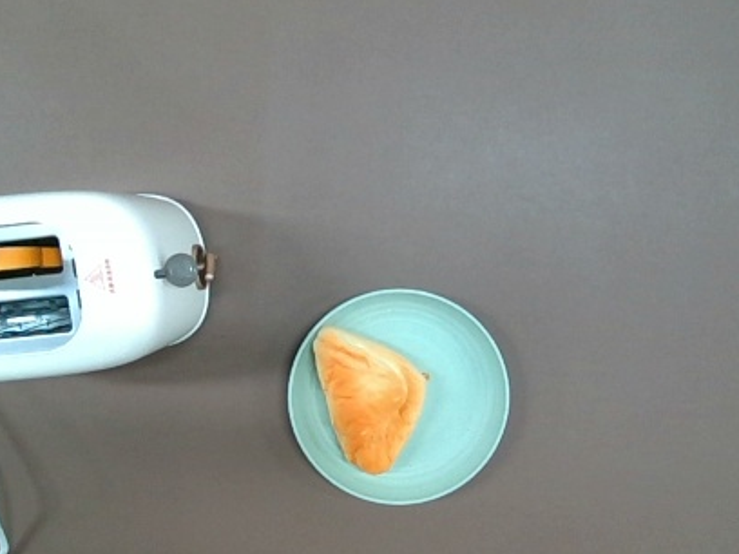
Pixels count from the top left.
### What's the camera's distance to the toaster button at x=178, y=270? In mm, please.
503 mm.

### Given the triangular pastry at x=370, y=401 and the cream-white toaster at x=122, y=301, return the one closer to the camera.
The cream-white toaster.

### What's the range from the camera to the green plate at x=464, y=408? In mm, please.
639 mm.

### Based on this photo, what's the distance between the triangular pastry at x=370, y=401 and the toaster button at x=178, y=270? In mm, please.
201 mm.

### Judging from the image, how far is the cream-white toaster at x=122, y=301 from the green plate at x=464, y=408? In mm, please.
319 mm.

### i need the depth for pixel x=345, y=458
In mm, please.
641 mm.

### Pixel x=509, y=353: less than 840 mm from camera? Reply YES or NO.
YES.

### Quick one: depth of pixel x=417, y=346? In mm, please.
636 mm.

